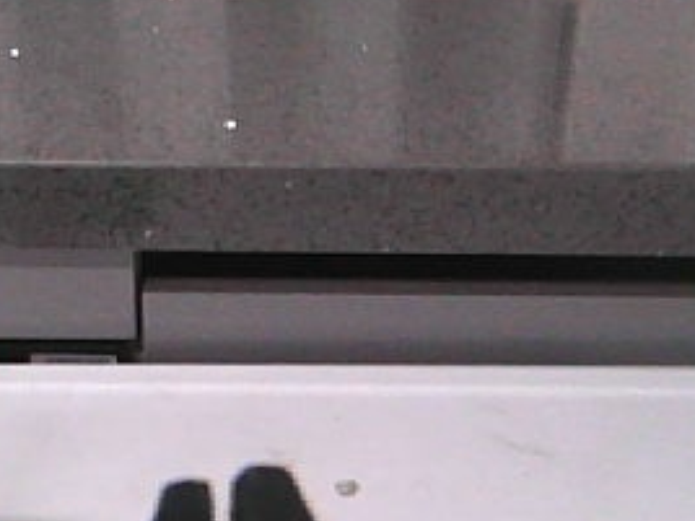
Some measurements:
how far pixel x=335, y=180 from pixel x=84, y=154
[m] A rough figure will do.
roughly 0.11 m

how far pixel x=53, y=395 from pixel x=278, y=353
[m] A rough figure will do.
roughly 0.10 m

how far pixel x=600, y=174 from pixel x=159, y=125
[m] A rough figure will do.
roughly 0.19 m

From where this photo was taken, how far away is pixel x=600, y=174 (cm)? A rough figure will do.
roughly 54 cm

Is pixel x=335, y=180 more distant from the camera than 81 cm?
nope

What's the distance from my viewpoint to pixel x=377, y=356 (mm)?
roughly 585 mm

